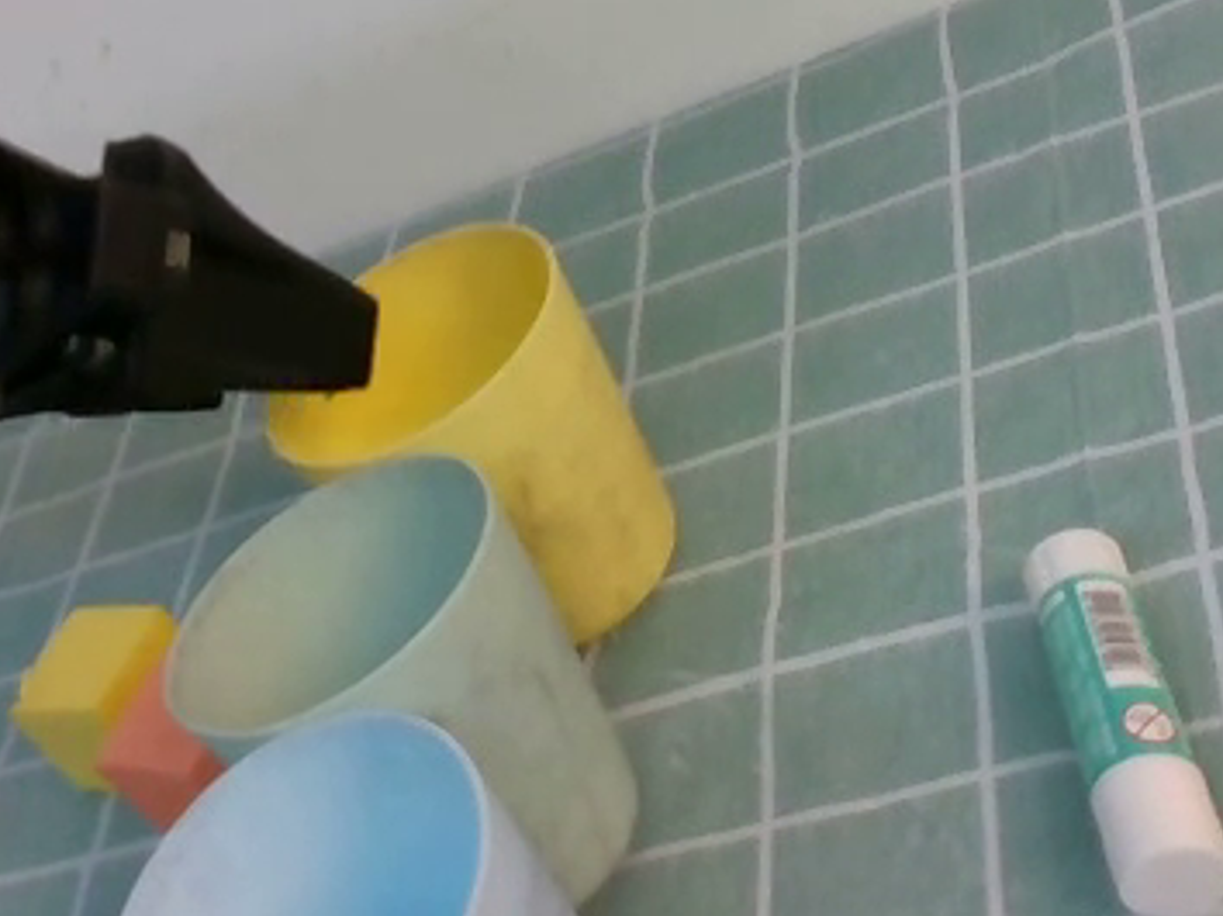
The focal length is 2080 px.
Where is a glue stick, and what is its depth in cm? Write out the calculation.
Position in the image: (1162, 827)
Edges: (1074, 743), (1175, 706)
Apparent size = √((1175 − 1074)² + (743 − 706)²) = 108 px
Actual size ≈ 2.0 cm
Depth = focal length × actual size / apparent size = 2080 × 2.0 / 108 = 38.5 cm
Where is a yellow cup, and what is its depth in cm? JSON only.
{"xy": [509, 419], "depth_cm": 45.7}
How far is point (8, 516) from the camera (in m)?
0.65
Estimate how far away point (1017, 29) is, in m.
0.59
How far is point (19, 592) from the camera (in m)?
0.62
